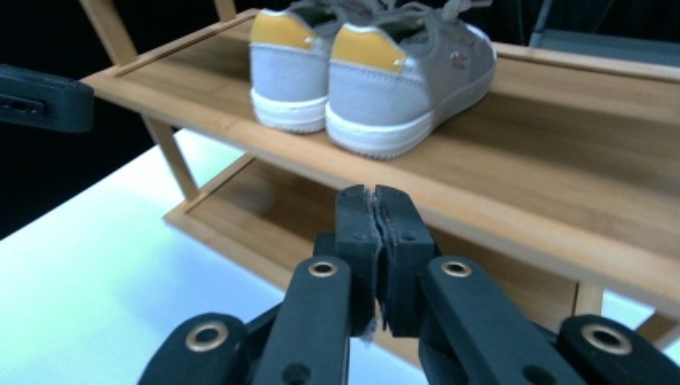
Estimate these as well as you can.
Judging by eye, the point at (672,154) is 19 centimetres from the camera.
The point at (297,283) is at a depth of 7 centimetres.
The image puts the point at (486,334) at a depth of 6 centimetres.
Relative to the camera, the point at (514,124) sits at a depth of 23 centimetres.
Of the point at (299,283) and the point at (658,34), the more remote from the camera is the point at (658,34).
